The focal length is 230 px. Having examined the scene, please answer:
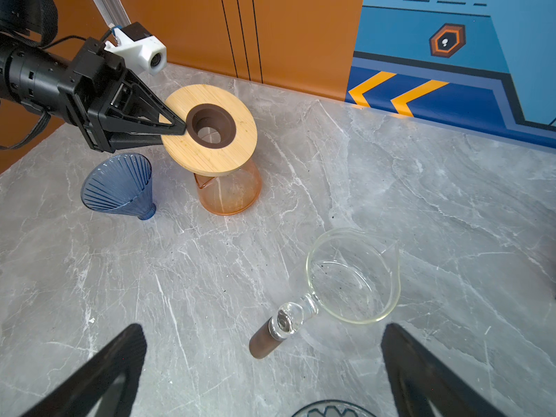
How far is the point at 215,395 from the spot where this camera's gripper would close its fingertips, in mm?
222

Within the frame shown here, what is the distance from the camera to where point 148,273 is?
32.5 cm

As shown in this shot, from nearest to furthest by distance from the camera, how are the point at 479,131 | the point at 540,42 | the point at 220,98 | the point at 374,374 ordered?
the point at 374,374 < the point at 220,98 < the point at 540,42 < the point at 479,131

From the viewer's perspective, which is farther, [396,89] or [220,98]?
[396,89]

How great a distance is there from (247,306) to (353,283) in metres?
0.14

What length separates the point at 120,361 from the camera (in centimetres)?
7.6

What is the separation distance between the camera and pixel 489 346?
26.5 centimetres

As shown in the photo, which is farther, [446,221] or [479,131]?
[479,131]

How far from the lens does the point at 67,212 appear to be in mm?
387

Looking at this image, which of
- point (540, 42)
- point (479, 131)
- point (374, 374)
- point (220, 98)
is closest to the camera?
point (374, 374)

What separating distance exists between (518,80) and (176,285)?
57.5 centimetres

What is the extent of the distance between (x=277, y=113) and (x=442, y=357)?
43.1 centimetres

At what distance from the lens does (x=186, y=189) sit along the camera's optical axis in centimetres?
39.3

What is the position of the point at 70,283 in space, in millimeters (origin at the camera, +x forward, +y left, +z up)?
(324, 299, -101)

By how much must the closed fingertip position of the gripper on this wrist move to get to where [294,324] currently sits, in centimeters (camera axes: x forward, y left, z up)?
(9.2, -1.8, -3.7)

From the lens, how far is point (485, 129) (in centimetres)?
43.3

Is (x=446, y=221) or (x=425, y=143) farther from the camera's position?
(x=425, y=143)

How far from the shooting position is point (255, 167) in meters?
0.40

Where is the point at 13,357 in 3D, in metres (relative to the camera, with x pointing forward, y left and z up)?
(0.282, 0.333, -0.176)

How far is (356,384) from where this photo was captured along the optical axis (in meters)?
0.25

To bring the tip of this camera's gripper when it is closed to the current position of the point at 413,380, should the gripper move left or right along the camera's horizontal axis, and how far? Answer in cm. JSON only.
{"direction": "right", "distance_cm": 5.1}

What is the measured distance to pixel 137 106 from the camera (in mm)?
262

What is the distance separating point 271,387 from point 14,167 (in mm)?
627

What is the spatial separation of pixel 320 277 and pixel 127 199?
0.30 meters

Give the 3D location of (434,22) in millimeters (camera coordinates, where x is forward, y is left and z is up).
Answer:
(353, -232, 259)

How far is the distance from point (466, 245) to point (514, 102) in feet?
0.82

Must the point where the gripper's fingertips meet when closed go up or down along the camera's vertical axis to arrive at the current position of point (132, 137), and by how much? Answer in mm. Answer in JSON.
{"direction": "up", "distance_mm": 124}
